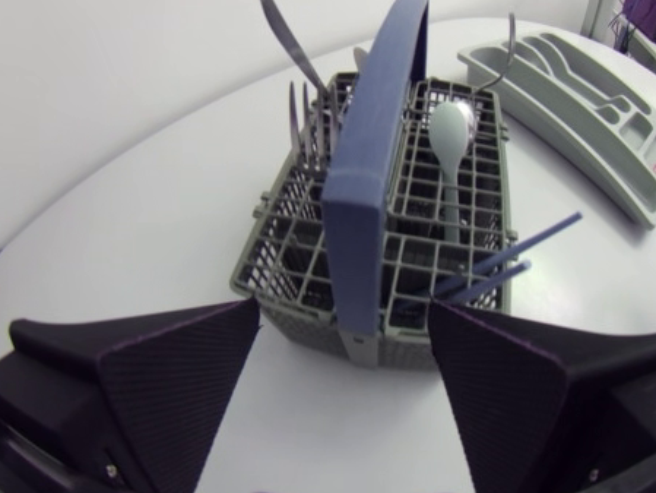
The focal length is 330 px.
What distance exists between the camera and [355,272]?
0.107 metres

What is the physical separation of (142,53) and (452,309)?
1.699 ft

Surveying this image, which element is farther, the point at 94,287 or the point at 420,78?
the point at 94,287

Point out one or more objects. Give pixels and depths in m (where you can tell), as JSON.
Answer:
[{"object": "spoon", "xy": [452, 129], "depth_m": 0.180}, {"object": "knife", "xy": [276, 25]}, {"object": "blue handle", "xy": [374, 129], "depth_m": 0.090}]

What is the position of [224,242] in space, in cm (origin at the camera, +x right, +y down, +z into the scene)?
(-11.0, -0.4, 34.0)

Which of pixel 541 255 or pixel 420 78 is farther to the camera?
pixel 541 255

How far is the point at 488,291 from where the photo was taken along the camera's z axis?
0.155 meters

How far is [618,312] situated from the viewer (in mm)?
233

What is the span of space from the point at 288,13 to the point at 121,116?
319 mm

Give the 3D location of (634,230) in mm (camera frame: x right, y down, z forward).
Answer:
(368, -10, 271)

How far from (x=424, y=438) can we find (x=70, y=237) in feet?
1.653

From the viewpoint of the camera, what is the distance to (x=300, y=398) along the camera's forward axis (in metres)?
0.251

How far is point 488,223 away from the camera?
17.7cm

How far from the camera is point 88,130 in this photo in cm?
40.6

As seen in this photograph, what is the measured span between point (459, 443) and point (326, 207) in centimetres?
23.3

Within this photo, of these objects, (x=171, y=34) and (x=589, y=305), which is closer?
(x=589, y=305)

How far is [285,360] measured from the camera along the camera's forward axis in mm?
269

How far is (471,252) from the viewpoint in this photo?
0.162 m
